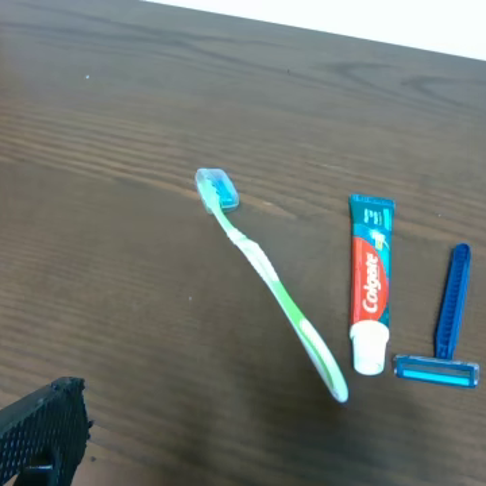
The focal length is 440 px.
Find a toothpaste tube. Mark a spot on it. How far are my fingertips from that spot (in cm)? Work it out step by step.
Where the fingertips would meet: at (282, 399), depth ≈ 9.5 cm
Toothpaste tube: at (371, 209), depth ≈ 31.7 cm
Ahead = object depth - fingertip depth = 31.7 - 9.5 = 22.2 cm
Right of the fingertips ≈ 6.2 cm
Down from the fingertips ≈ -5.8 cm
Distance = sqrt(ahead^2 + right^2 + down^2) = sqrt(22.2^2 + 6.2^2 + (-5.8)^2) = 23.8 cm
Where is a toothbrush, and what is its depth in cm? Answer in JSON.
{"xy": [216, 188], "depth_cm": 31.8}
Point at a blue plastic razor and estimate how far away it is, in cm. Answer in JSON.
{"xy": [438, 370], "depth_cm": 24.2}
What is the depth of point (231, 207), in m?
0.322
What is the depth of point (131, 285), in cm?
26.8
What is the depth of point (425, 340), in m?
0.262
